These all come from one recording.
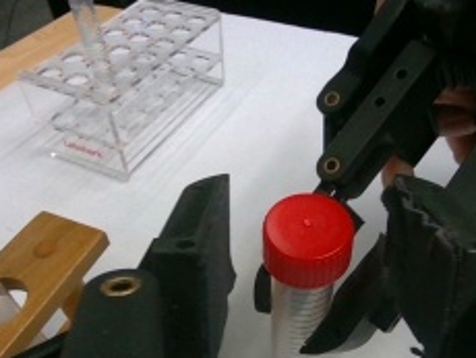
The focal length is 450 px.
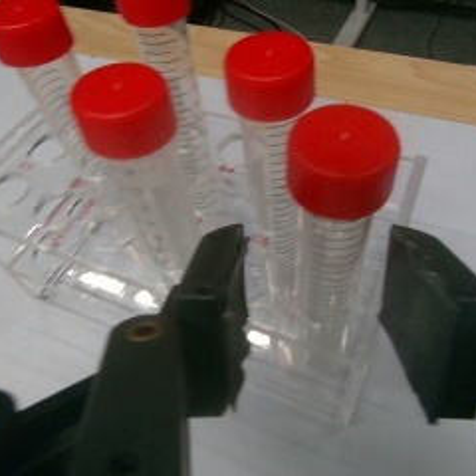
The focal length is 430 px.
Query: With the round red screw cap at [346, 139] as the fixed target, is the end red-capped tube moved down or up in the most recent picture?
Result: down
